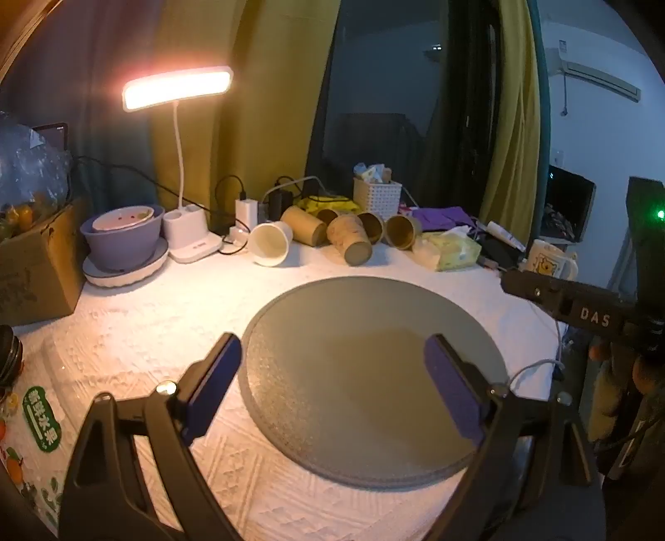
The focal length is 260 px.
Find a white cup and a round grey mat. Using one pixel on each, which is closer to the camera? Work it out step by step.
White cup: pixel (270, 242), depth ~ 41.5 cm
Round grey mat: pixel (366, 375), depth ~ 23.8 cm
Depths: 23.8 < 41.5
Answer: round grey mat
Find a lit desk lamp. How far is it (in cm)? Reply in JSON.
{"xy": [179, 88], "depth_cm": 22.2}
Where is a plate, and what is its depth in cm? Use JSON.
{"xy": [129, 279], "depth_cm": 29.9}
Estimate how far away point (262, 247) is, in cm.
41.9
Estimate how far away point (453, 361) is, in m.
0.085
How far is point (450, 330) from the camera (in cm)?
30.5
